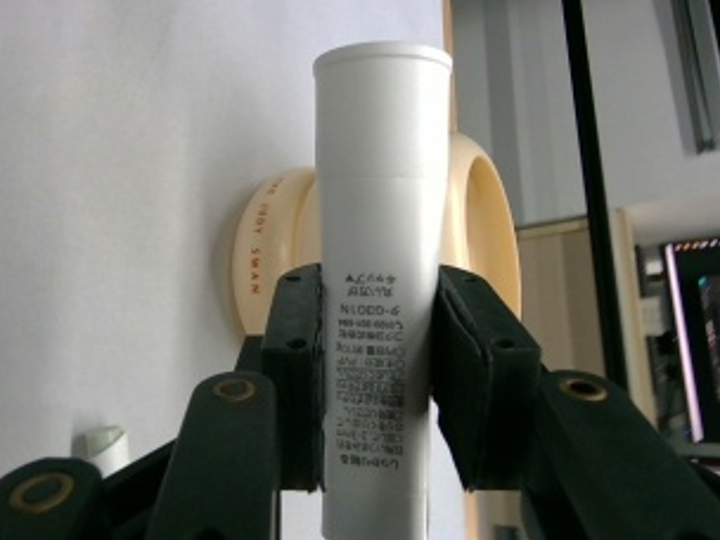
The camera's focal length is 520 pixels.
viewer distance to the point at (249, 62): 24 cm
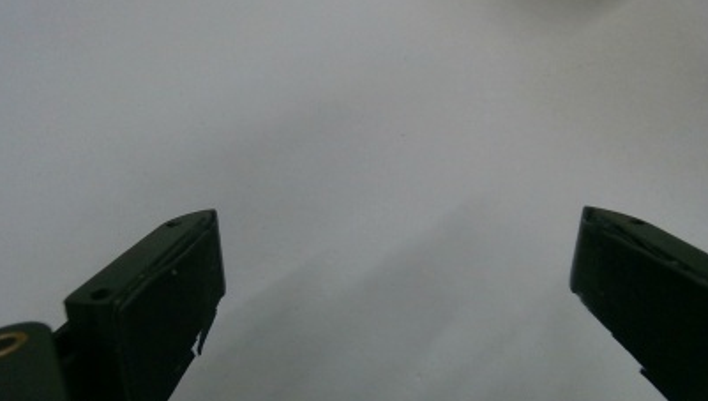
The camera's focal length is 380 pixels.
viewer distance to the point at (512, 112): 17 cm
